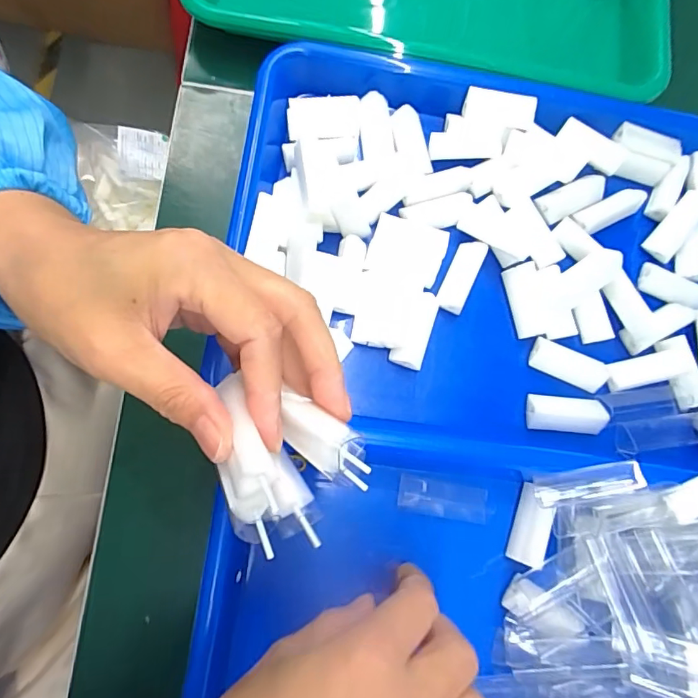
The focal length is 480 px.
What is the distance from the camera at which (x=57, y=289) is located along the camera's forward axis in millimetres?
182

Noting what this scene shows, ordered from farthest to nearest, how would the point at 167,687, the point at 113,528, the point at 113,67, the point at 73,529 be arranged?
the point at 113,67
the point at 73,529
the point at 113,528
the point at 167,687

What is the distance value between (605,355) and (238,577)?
0.26m

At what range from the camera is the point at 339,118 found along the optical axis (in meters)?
0.31

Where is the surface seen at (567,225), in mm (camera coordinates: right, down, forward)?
(144, -82, 315)

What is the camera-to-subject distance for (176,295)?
0.18 m

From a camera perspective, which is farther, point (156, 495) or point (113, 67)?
point (113, 67)

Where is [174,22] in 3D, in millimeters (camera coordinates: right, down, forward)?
(-376, -703, 1029)

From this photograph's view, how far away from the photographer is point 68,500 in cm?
32.5

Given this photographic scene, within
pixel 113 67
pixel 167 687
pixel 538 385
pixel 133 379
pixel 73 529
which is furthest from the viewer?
pixel 113 67

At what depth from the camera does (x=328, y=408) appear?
204 mm

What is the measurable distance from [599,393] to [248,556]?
233 millimetres

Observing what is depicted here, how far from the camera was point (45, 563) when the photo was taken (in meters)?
0.32

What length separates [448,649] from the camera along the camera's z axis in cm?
21.1

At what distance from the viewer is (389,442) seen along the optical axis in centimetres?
25.9

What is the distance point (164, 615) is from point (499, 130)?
35.8cm

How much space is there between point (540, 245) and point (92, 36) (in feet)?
3.94

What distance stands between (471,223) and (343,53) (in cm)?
13.8

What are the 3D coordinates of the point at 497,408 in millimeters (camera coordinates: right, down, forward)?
(92, 37, 297)

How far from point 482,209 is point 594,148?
90 millimetres

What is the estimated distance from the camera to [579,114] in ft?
1.05

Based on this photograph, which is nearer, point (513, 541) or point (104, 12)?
point (513, 541)

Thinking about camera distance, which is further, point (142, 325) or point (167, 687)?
point (167, 687)
